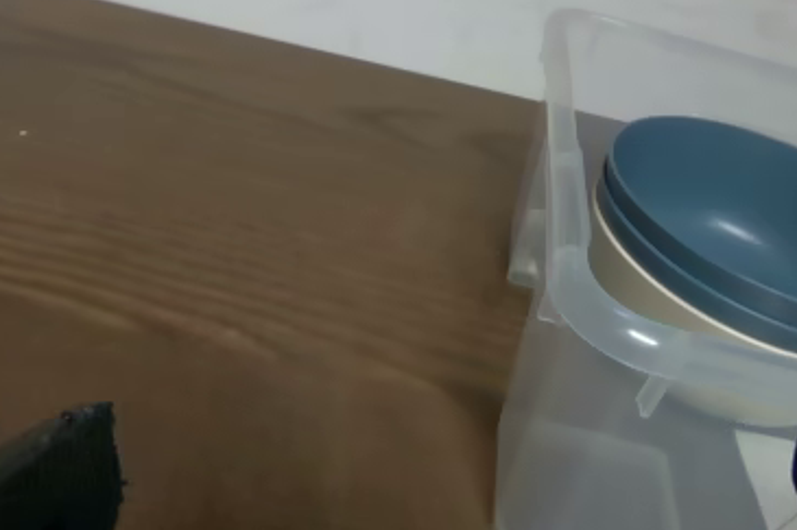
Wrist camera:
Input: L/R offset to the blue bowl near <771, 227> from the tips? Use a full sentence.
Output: The left/right displacement of the blue bowl near <771, 227> relative to the tool tip is 18.3 centimetres to the right.
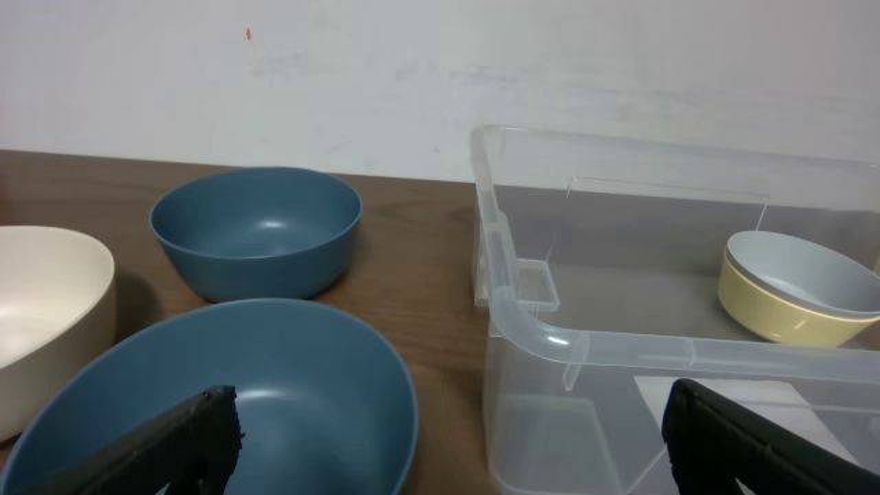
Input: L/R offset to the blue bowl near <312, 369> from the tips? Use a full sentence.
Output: The left/right displacement of the blue bowl near <312, 369> relative to the tool tip is 8.3 centimetres to the left.
